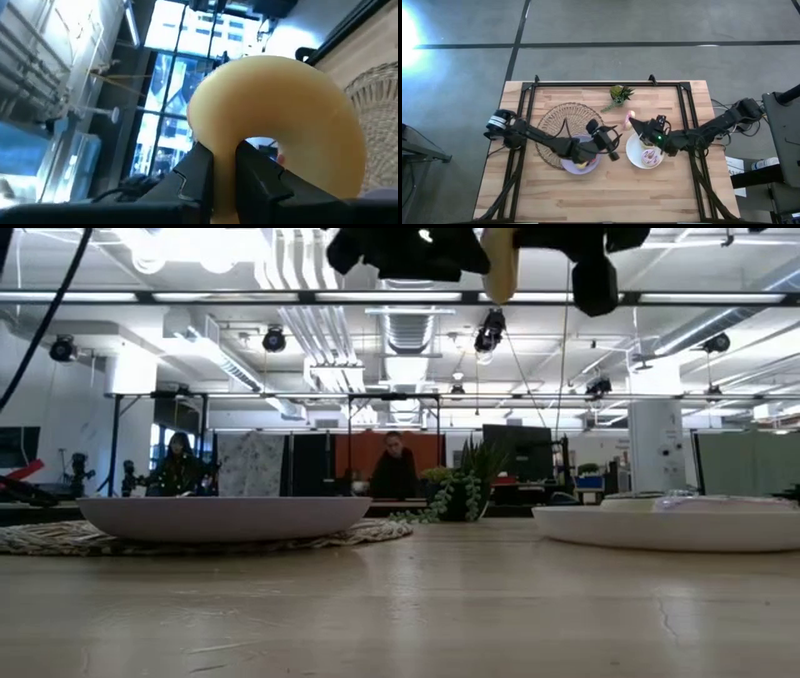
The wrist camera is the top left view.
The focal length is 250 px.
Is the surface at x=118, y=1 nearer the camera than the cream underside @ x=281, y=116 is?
no
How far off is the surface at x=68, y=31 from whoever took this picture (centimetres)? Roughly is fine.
351 cm
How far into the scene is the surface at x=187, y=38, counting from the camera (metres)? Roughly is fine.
4.84 m
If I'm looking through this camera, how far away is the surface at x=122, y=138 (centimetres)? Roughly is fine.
448 cm
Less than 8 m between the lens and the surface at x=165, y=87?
yes
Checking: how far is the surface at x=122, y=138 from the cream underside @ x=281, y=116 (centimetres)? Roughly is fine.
462 cm
